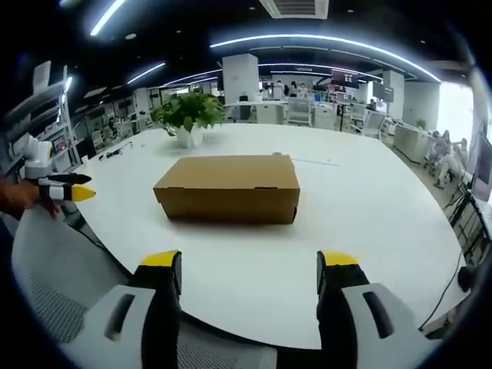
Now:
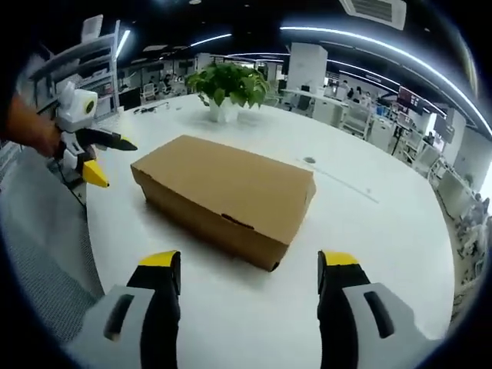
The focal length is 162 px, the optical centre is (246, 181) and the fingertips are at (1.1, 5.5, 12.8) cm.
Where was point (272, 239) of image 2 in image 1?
[291, 189]
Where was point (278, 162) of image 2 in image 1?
[261, 155]
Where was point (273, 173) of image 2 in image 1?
[266, 161]
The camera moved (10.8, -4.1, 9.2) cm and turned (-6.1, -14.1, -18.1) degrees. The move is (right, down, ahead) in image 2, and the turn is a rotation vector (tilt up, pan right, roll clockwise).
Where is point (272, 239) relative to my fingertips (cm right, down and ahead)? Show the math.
Match in image 1: (291, 189)
Lens distortion: small
Corrected for the turn = (291, 189) rotated by (6.1, 14.1, 18.1) degrees = (334, 194)
Disparity in x = 334 - 272 = 62 px
Pixels from centre = 334 - 246 = 88 px
Depth = (focal length × move right - pixels from centre × move ahead) / disparity = (162 × 10.8 - 88 × 9.2) / 62 = (1749.6 - 809.6) / 62 = 940 / 62 = 15.2 cm
Right of the camera ≈ 2.5 cm
Down from the camera ≈ 5.8 cm
Offset = (right, down, depth) - fingertips = (2.5, 5.8, 15.2) - (1.1, 5.5, 12.8) = (1.4, 0.3, 2.4) cm
Between the fingers? no
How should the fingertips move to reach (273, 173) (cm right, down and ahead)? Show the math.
Match in image 1: (266, 161)
Lens distortion: small
Corrected for the turn = (266, 161) rotated by (6.1, 14.1, 18.1) degrees = (317, 156)
Disparity in x = 317 - 273 = 44 px
Pixels from centre = 317 - 246 = 71 px
Depth = (focal length × move right - pixels from centre × move ahead) / disparity = (162 × 10.8 - 71 × 9.2) / 44 = (1749.6 - 653.2) / 44 = 1096.4 / 44 = 24.9 cm
Right of the camera = (x - centre x) × depth / focal length = (273 - 246) × 24.9 / 162 = 4.1 cm
Down from the camera = (y - centre y) × depth / focal length = (173 - 181) × 24.9 / 162 = -1.2 cm
Offset = (right, down, depth) - fingertips = (4.1, -1.2, 24.9) - (1.1, 5.5, 12.8) = (3.0, -6.7, 12.1) cm
Between the fingers? no
